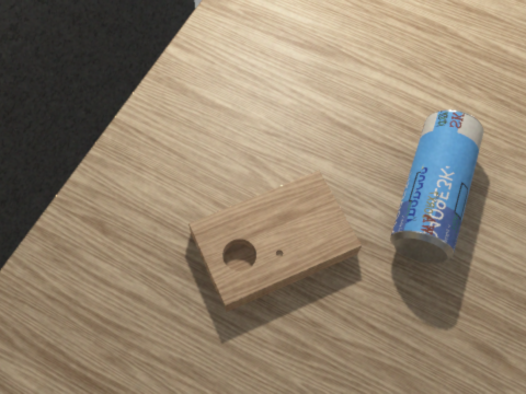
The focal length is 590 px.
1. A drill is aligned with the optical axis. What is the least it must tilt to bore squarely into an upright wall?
about 65 deg
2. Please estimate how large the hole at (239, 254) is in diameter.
about 29 millimeters
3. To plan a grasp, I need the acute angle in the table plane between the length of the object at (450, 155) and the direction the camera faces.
about 17 deg
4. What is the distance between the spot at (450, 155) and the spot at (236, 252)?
about 203 millimeters
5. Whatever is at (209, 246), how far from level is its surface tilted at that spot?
about 0 deg
